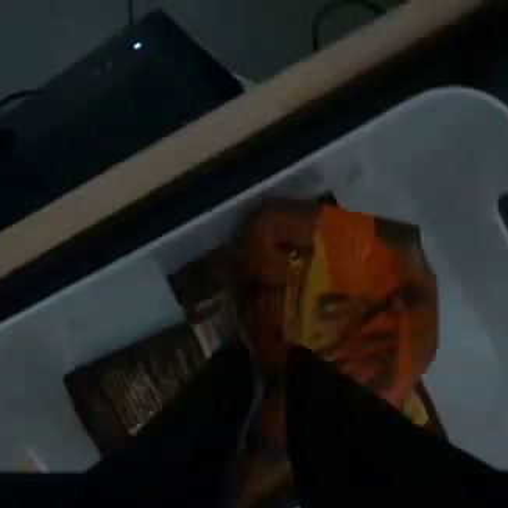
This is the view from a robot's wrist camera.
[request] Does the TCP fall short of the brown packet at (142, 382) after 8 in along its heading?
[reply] No
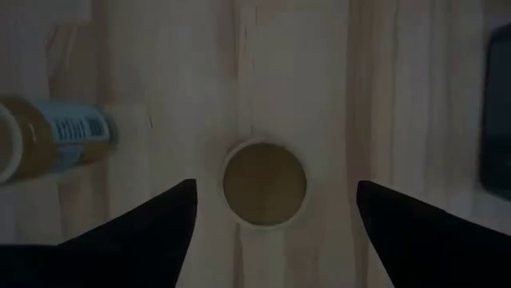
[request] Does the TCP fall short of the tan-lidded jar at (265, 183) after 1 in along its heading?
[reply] Yes
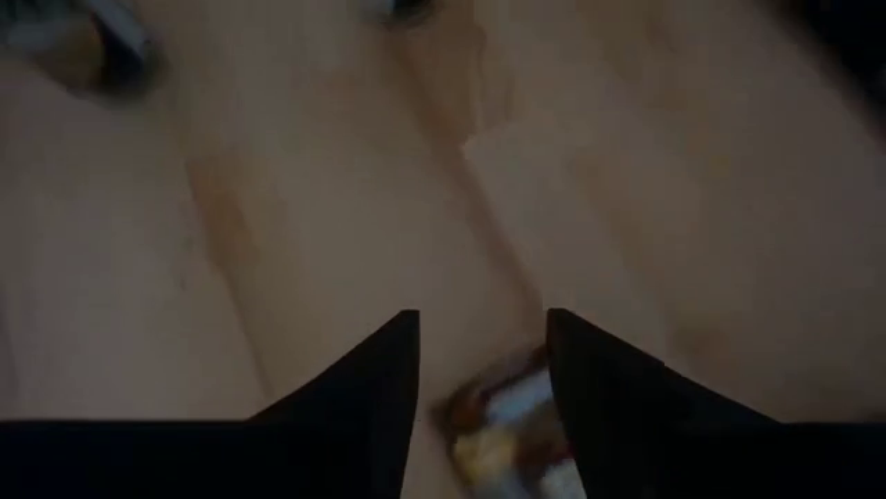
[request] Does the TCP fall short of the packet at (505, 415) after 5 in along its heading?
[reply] No
